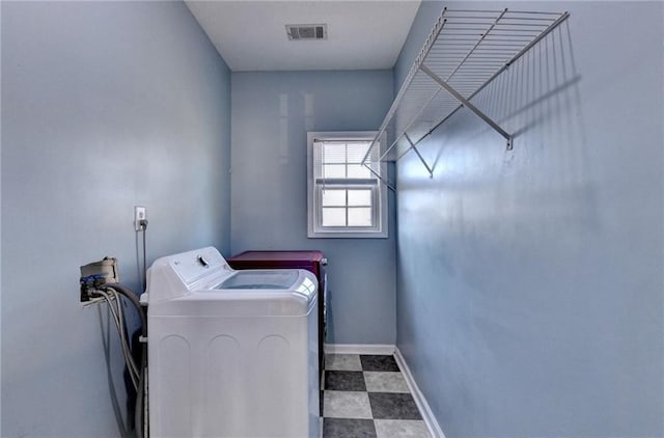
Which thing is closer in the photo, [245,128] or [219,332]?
[219,332]

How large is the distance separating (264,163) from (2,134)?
76.8 inches

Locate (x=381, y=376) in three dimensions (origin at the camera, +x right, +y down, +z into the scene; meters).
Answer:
(0.39, 1.26, 2.33)

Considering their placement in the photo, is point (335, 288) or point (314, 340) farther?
point (335, 288)

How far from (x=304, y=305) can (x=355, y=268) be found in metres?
1.58

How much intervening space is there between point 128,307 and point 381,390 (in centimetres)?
176

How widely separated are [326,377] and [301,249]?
1071 mm

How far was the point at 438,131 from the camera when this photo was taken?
1.63 meters

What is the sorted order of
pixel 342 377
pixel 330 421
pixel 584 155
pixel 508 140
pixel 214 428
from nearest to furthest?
pixel 584 155, pixel 508 140, pixel 214 428, pixel 330 421, pixel 342 377

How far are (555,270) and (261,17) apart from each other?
2228mm

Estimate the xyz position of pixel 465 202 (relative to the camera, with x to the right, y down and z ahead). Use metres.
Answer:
(0.60, -0.07, 1.31)

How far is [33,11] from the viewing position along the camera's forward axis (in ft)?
2.91

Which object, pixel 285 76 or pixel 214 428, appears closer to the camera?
pixel 214 428

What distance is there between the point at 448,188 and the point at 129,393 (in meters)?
1.77

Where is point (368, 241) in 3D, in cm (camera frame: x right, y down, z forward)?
(34, 21, 271)

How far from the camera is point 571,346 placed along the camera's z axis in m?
0.73

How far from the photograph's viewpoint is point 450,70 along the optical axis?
1.40m

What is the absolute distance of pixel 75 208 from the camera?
40.6 inches

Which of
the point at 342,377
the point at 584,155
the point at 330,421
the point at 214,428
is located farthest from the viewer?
the point at 342,377

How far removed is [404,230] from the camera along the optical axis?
2.39 meters

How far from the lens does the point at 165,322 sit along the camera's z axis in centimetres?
117

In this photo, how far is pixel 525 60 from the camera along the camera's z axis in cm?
88

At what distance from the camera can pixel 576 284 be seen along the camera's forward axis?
2.33 ft
